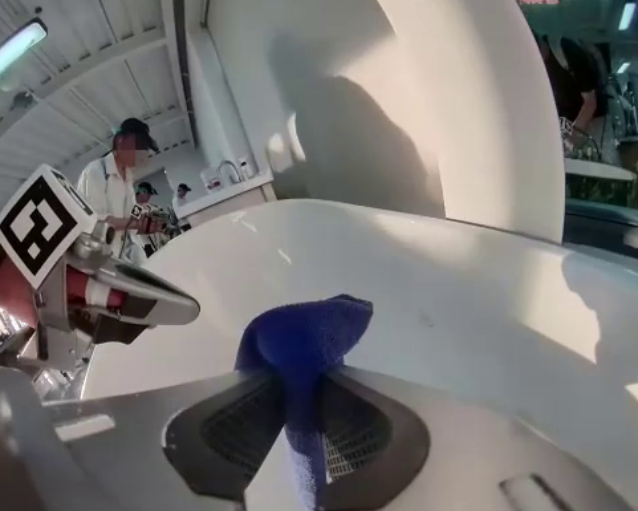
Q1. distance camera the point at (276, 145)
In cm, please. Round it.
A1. 105

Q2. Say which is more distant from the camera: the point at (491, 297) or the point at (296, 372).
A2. point at (491, 297)

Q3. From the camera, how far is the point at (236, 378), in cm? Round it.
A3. 7

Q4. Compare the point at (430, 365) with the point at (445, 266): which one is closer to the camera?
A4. point at (445, 266)

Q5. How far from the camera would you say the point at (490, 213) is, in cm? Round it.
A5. 27

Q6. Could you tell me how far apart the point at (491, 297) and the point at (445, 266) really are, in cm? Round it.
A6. 10

